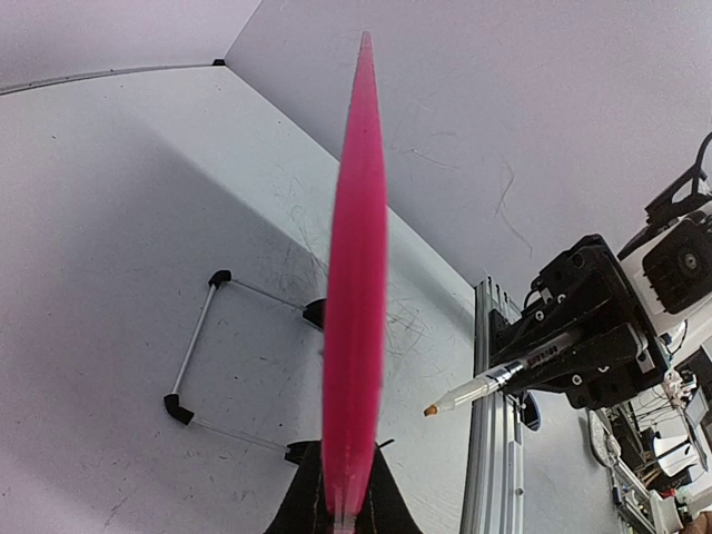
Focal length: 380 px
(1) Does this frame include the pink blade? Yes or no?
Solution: yes
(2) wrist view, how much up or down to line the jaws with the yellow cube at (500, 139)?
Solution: not in the image
